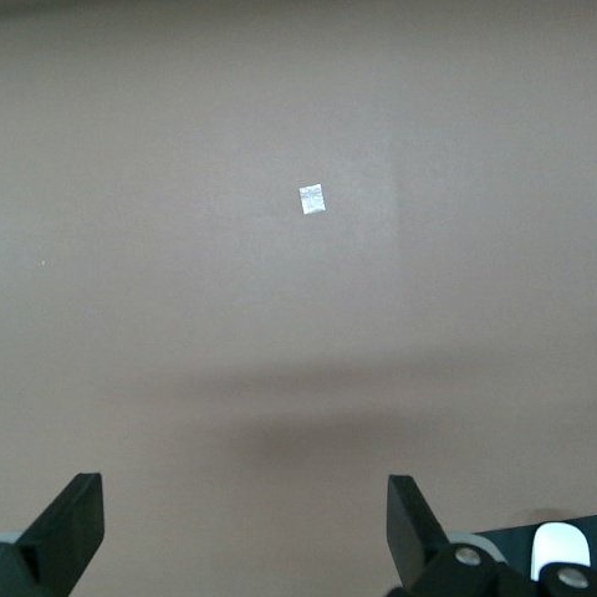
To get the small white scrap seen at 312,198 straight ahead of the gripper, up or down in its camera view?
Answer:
Up
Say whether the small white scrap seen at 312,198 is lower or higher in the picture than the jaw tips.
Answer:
Higher
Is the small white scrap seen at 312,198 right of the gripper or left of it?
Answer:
Right
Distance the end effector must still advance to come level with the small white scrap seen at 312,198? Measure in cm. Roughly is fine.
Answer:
Roughly 38 cm
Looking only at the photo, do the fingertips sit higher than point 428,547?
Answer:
Yes
